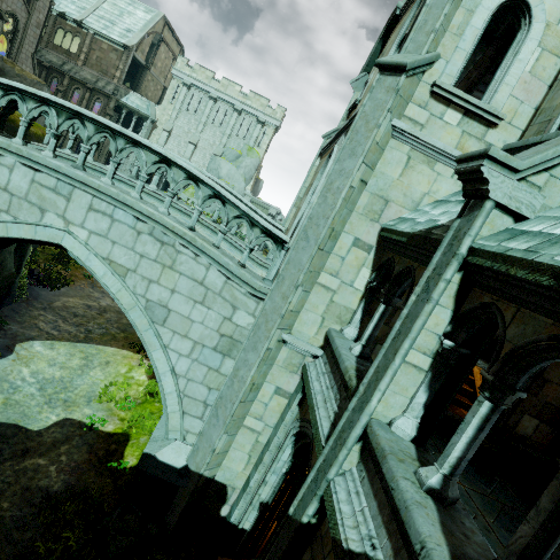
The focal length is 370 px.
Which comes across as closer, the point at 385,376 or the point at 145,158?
the point at 385,376

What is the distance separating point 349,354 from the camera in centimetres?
661

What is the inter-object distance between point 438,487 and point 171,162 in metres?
7.04

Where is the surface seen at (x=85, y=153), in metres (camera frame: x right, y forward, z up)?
(-4.14, 7.51, 2.70)

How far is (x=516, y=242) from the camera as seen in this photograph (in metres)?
3.60

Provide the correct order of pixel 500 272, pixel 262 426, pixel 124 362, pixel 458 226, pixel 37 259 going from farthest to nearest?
1. pixel 37 259
2. pixel 124 362
3. pixel 262 426
4. pixel 458 226
5. pixel 500 272

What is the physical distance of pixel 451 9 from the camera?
6586mm

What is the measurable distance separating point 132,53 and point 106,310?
116 feet

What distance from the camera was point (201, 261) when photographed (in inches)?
308

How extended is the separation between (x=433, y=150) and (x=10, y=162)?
8.57m

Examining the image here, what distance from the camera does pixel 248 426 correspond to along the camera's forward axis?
8385mm

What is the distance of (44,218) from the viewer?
758 centimetres

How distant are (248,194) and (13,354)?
35.0 meters

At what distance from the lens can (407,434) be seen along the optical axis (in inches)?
174

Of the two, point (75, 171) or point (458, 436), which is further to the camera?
point (75, 171)

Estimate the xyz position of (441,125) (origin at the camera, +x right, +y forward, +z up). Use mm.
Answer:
(3093, 7123, 2994)

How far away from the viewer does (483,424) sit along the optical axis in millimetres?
3466

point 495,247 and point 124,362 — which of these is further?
point 124,362

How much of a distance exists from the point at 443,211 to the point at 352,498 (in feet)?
14.7

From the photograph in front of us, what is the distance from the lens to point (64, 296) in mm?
16691

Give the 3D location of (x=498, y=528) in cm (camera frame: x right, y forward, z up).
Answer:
(313, 558, -356)

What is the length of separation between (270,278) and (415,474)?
5035 mm

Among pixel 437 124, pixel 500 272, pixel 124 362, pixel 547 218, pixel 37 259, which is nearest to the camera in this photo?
pixel 500 272
